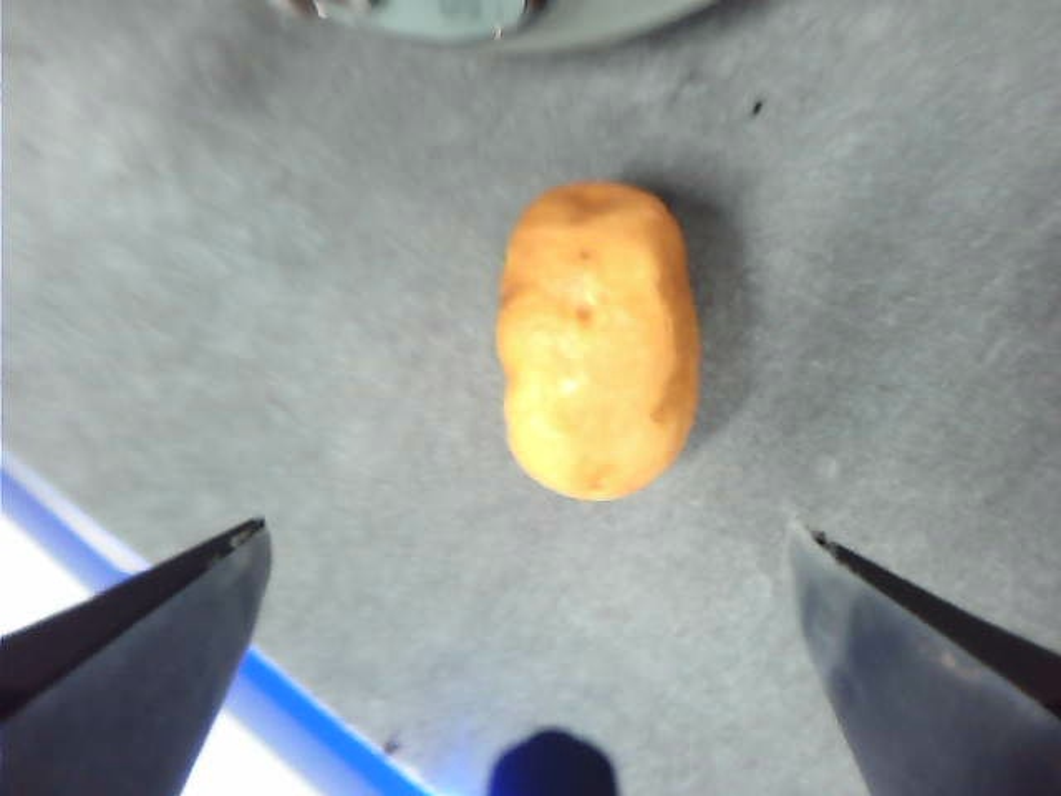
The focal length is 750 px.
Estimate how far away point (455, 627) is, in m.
0.263
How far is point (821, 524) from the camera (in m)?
0.233
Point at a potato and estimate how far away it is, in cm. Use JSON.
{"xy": [597, 339], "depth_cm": 19.8}
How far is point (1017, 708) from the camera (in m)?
0.082
